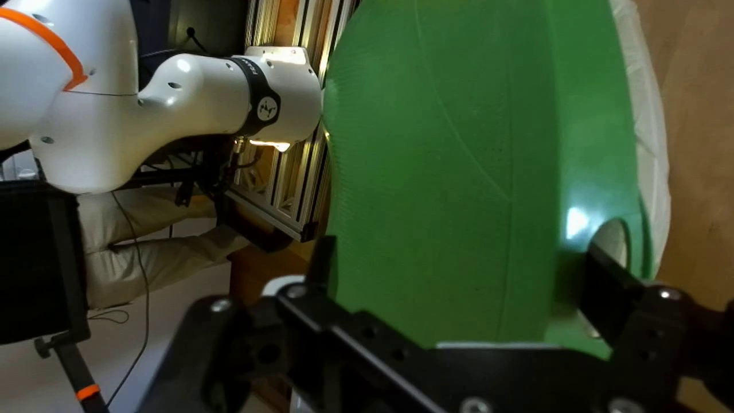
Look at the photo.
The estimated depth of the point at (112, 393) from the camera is 207 cm.
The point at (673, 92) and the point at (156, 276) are 156 cm apart.
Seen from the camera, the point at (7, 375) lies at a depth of 165 cm.
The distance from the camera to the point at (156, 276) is 149 cm.
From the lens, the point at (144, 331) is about 208 cm away.
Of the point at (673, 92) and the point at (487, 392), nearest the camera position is the point at (487, 392).
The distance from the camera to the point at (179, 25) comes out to 70 cm.
